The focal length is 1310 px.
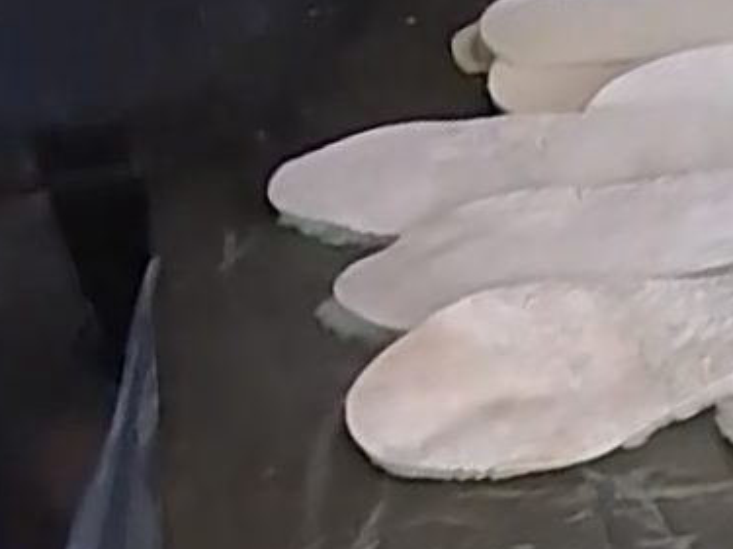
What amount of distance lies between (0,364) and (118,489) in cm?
43.6

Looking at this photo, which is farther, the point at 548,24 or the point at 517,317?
the point at 548,24

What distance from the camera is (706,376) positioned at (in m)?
0.578

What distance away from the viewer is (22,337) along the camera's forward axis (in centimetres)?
104.9

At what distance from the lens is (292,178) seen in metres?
0.705

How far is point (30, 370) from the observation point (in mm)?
1070

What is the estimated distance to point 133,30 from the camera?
29.72 inches

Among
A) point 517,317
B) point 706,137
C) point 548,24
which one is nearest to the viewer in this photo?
point 517,317

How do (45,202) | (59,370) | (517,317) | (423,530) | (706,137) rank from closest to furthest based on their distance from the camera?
(423,530) < (517,317) < (706,137) < (45,202) < (59,370)

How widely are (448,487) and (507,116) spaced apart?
0.837 feet

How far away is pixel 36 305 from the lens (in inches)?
40.62

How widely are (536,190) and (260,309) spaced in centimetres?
15.8

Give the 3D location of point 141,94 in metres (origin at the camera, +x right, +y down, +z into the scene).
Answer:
(-0.135, -0.108, 0.823)

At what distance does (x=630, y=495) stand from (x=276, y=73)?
14.73 inches

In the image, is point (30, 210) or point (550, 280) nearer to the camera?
point (550, 280)

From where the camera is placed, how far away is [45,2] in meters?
0.718

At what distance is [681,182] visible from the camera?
26.73 inches

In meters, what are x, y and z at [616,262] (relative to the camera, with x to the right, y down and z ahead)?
(0.124, -0.006, 0.641)

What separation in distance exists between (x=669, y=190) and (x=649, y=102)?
0.270 ft

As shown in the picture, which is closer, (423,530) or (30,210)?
(423,530)

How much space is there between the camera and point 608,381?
1.904ft

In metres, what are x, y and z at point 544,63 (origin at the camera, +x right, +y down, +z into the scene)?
(0.105, -0.124, 0.772)

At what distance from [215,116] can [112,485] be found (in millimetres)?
224
